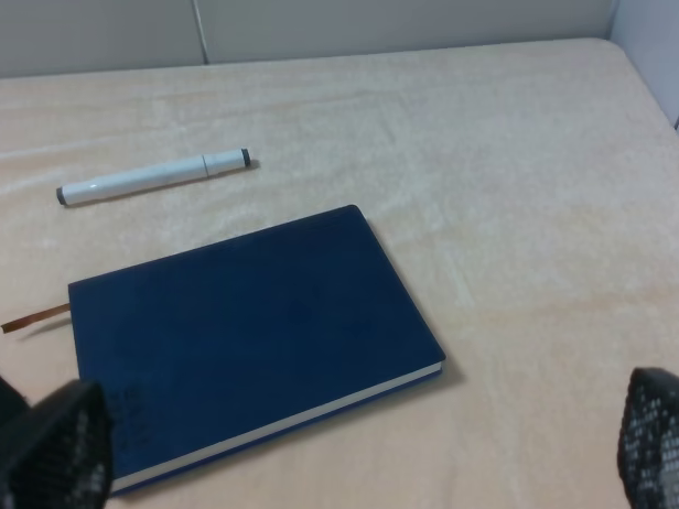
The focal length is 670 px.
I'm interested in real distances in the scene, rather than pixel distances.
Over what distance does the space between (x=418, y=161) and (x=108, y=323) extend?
27.1cm

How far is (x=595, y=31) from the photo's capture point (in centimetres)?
66.6

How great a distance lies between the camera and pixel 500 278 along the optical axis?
468 millimetres

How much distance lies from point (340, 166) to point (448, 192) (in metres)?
0.091

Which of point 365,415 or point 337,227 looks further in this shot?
point 337,227

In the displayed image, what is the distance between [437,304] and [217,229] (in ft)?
0.568

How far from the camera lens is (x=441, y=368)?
0.408m

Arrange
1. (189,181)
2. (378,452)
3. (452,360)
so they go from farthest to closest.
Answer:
1. (189,181)
2. (452,360)
3. (378,452)

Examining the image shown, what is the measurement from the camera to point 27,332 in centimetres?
44.7

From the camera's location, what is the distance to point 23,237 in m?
0.502

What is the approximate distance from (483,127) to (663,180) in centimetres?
14.7

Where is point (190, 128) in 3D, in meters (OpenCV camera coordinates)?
(-0.129, -0.109, 0.584)

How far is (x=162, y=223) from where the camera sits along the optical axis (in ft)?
1.672

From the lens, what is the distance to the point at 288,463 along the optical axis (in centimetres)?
38.3

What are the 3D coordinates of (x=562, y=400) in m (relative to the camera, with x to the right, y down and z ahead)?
(0.134, 0.088, 0.405)

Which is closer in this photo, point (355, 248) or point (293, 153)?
point (355, 248)

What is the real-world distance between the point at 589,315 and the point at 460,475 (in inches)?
5.71

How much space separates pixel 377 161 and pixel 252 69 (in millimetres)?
174

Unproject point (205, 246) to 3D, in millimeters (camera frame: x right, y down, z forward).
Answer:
(-94, -6, 474)

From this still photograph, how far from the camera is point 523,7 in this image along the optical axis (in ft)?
2.091

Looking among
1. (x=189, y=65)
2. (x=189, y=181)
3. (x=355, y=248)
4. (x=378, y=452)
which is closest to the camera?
(x=378, y=452)

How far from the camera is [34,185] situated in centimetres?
53.9

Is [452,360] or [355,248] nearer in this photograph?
[452,360]
